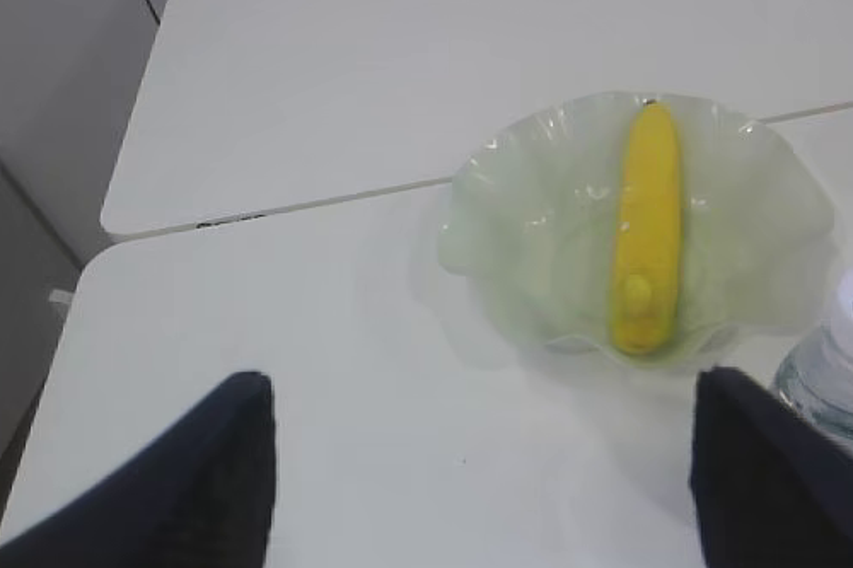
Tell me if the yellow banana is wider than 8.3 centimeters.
No
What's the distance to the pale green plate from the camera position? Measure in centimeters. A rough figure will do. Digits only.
54
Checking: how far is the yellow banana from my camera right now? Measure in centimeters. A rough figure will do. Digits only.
49
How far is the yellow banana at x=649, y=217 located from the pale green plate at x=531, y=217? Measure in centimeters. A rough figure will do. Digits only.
8
